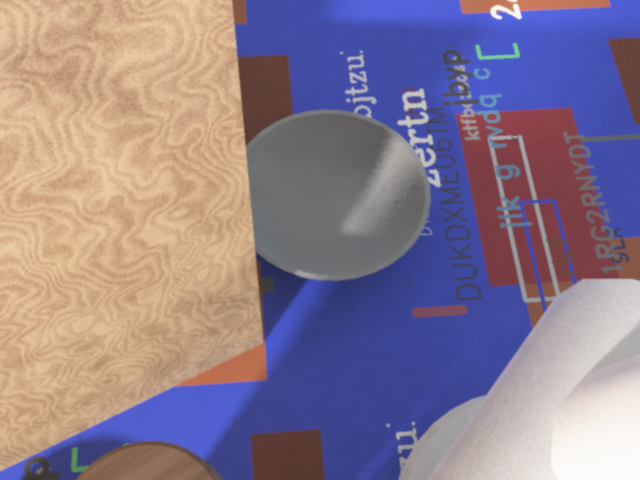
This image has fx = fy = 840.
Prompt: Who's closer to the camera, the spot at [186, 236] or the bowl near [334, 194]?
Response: the spot at [186, 236]

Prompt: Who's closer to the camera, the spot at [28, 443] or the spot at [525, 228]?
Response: the spot at [28, 443]

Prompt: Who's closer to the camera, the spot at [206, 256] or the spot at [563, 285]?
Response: the spot at [206, 256]

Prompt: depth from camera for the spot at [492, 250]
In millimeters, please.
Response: 506mm

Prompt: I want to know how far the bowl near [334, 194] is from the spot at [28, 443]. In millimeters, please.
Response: 224mm

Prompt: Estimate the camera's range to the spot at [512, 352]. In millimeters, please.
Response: 475mm

